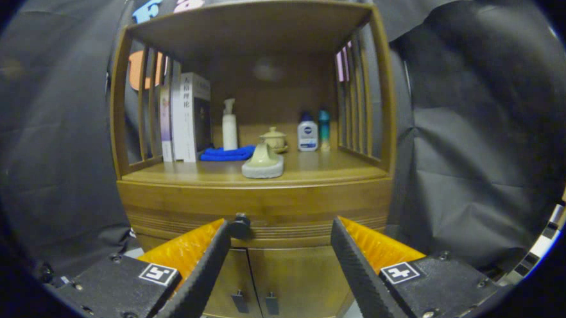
Input: Can you measure pixel (250, 174) to the small lidded jar @ (274, 138)? Tell me briefly.
Output: approx 258 millimeters
Input: Distance of the folded blue cloth @ (226, 154) from the lens? Tell me briefly.
Output: Around 541 millimeters.
Input: please estimate depth for the small dark knob @ (241, 222)
Tell me briefly.
Output: Roughly 311 millimeters from the viewpoint.
Input: How far is the countertop @ (315, 169) from where the picture was taken? Tell me briefly.
Output: Approximately 420 millimeters.
Input: hey which is further back, the top shelf @ (251, 20) or the white pump bottle @ (230, 125)
Tell me briefly.
Output: The more distant is the white pump bottle.
Input: Straight-line distance, pixel (325, 286) to pixel (283, 184)? Tell me briefly.
Output: Around 331 millimeters.
Input: dist the folded blue cloth @ (226, 154) to the small dark knob @ (241, 222)? Tell me briefly.
Output: The distance is about 278 millimeters.
